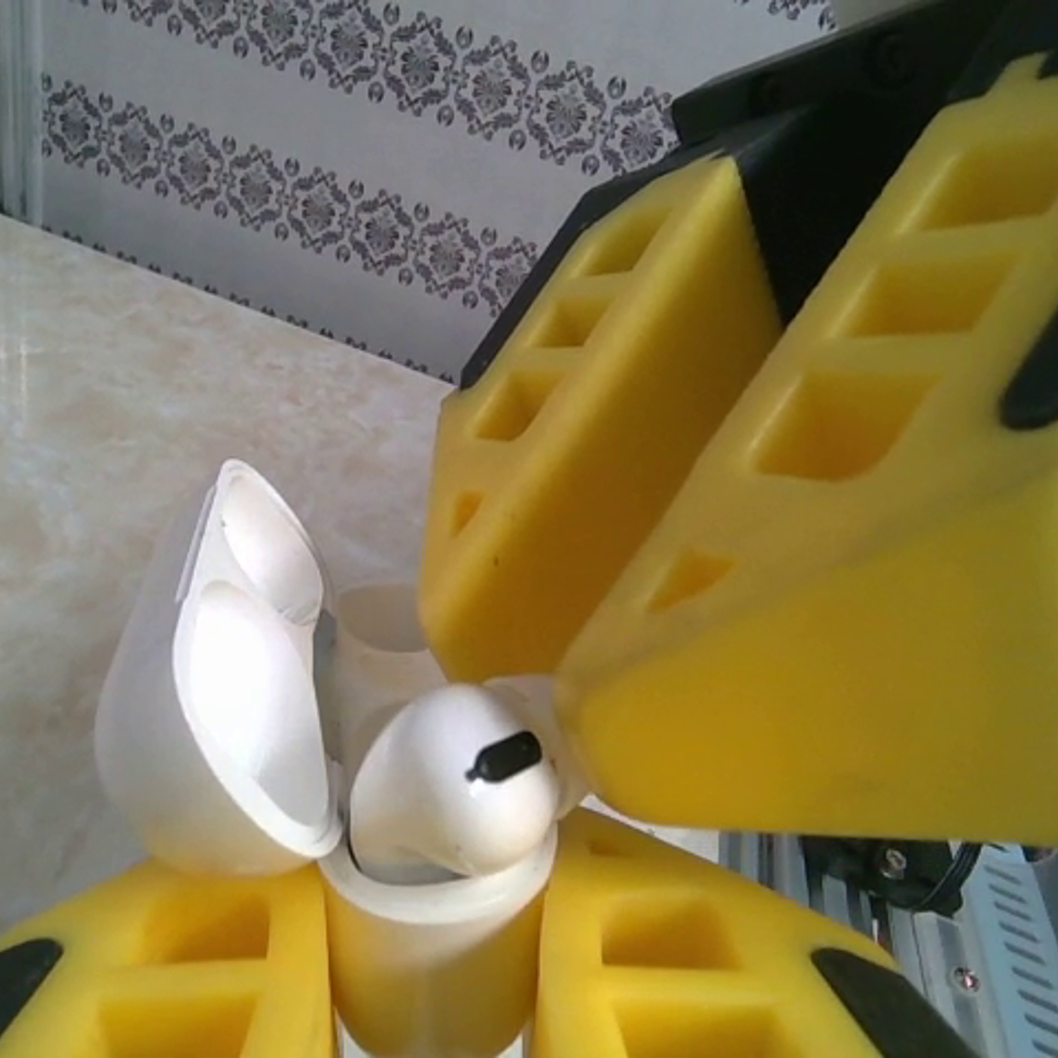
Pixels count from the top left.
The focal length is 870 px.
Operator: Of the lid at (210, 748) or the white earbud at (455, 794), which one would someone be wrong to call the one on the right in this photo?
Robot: the lid
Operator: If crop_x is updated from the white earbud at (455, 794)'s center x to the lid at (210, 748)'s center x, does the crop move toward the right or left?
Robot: left
